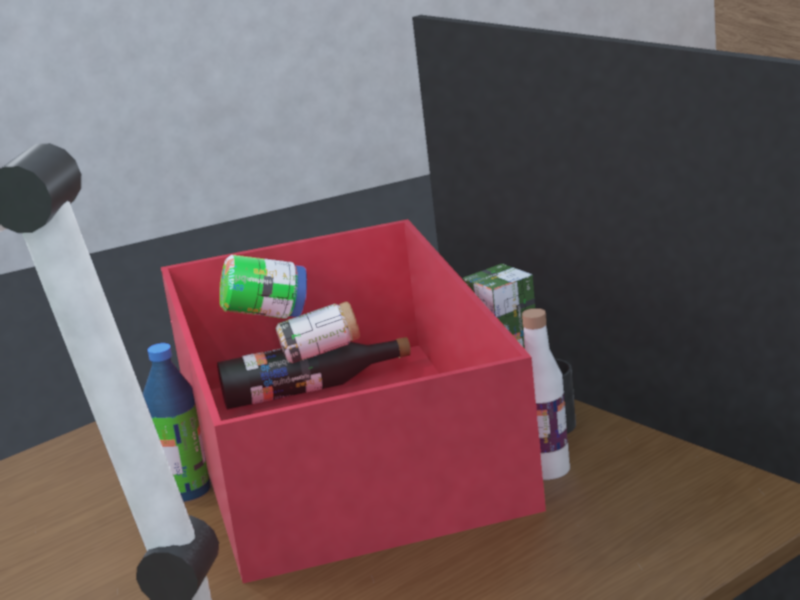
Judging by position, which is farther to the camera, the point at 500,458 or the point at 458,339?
the point at 458,339

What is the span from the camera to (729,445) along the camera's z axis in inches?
90.91

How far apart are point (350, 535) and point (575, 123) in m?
0.822

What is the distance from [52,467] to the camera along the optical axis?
2.205 metres

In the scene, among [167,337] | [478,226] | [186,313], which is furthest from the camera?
[167,337]

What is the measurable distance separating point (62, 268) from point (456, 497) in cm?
61.6

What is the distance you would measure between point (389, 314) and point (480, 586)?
73.0 cm

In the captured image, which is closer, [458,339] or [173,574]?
[173,574]

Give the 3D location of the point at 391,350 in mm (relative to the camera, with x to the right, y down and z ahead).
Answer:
(-13, 80, 2345)

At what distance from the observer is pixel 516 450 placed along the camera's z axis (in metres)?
1.882

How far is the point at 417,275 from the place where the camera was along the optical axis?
2.358m

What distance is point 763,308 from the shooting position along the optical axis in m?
2.163

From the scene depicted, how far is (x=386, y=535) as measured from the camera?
1876 mm

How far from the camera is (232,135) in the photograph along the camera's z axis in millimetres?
5406

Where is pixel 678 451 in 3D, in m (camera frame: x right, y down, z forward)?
(0.381, 0.207, 2.030)

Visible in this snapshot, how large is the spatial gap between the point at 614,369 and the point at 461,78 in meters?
0.556

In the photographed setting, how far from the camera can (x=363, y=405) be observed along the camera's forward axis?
5.926 feet

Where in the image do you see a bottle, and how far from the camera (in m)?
[176, 423], 2.017 m
